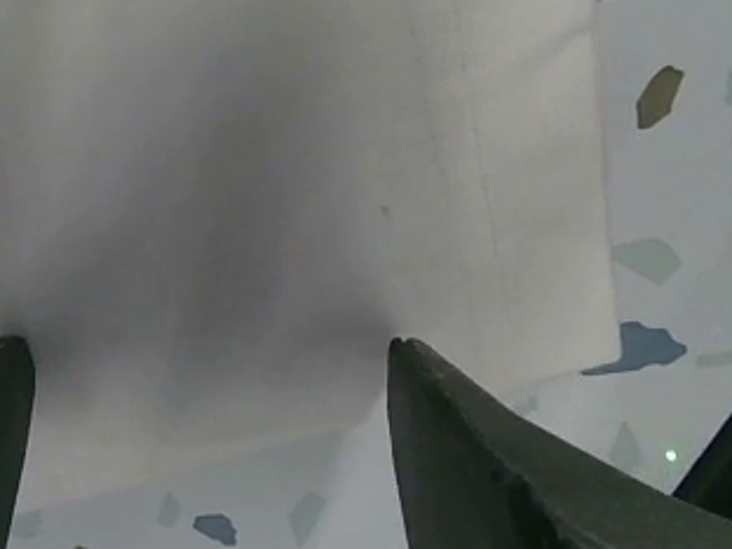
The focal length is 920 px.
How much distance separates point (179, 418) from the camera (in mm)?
162

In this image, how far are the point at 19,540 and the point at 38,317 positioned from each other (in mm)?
54

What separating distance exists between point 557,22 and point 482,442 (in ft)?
0.211

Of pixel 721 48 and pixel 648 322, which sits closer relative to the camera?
pixel 721 48

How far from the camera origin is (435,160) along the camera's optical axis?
14.2 centimetres

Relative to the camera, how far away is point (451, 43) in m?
0.131

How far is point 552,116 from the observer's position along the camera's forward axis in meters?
0.142

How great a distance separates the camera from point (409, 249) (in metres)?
0.151

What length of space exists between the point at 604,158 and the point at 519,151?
0.014m

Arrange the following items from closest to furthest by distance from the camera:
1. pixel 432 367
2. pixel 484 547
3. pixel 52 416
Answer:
pixel 484 547
pixel 432 367
pixel 52 416

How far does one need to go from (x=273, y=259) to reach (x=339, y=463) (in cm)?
5.0

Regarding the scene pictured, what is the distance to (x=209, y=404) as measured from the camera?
0.162 meters

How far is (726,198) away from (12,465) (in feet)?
0.400

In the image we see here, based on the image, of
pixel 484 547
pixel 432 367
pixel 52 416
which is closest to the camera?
pixel 484 547

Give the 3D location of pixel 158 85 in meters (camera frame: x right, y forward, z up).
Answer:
(-0.029, 0.125, 0.027)

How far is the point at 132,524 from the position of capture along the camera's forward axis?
0.577ft

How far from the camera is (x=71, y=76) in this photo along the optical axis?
0.121 meters

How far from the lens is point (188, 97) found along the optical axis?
0.416 feet

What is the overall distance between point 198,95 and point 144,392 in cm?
5.7

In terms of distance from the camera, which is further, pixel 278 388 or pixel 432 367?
pixel 278 388

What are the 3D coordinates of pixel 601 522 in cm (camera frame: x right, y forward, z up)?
(1.9, 8.1, -2.1)

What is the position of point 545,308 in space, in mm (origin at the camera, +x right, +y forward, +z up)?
(31, 165, -6)
